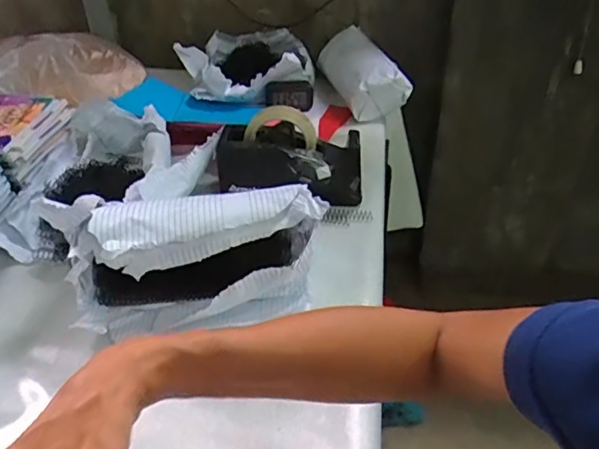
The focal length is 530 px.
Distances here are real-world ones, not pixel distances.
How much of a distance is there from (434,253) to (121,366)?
1.250 meters

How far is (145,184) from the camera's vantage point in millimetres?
658

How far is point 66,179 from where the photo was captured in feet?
2.439

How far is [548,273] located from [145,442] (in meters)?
1.276

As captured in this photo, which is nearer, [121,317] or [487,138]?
[121,317]

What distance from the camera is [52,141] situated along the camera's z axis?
788 millimetres

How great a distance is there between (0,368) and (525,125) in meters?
1.079

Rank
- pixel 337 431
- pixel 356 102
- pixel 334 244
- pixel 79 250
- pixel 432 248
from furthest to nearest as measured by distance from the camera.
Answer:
pixel 432 248, pixel 356 102, pixel 334 244, pixel 79 250, pixel 337 431

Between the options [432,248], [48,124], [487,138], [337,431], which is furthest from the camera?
[432,248]

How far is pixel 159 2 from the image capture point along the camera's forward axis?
1.207 metres

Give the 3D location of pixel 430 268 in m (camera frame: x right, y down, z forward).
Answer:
(0.364, 0.122, 1.462)

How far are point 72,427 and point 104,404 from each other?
1.7 centimetres

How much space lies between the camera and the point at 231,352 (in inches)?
12.22

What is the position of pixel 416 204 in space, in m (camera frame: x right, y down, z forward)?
(0.299, -0.052, 1.336)

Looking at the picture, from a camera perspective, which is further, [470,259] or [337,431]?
[470,259]

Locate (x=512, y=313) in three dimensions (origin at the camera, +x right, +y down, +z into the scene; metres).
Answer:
(0.143, 0.060, 0.355)

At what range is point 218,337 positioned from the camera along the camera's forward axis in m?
0.312

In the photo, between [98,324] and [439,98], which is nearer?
[98,324]

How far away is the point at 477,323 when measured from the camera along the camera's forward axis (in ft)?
1.211

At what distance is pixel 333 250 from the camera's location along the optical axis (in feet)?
2.186

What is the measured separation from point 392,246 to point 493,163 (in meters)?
0.341

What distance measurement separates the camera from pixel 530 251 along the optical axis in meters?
1.421

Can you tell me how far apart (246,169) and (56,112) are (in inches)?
11.70
